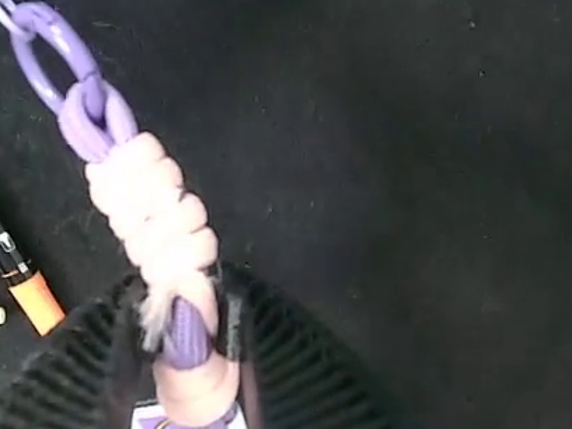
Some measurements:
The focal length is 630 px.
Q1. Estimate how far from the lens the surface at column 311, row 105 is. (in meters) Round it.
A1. 0.20 meters or so.

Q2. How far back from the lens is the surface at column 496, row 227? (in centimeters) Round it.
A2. 22 centimeters or so.

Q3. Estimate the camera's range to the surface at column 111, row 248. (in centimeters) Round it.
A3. Its depth is about 20 centimeters.

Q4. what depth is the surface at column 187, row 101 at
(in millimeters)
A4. It's roughly 192 millimeters from the lens.

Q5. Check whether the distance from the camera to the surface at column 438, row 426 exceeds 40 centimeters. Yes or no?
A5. No

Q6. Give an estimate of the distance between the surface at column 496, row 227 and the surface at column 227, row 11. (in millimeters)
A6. It's about 114 millimeters.

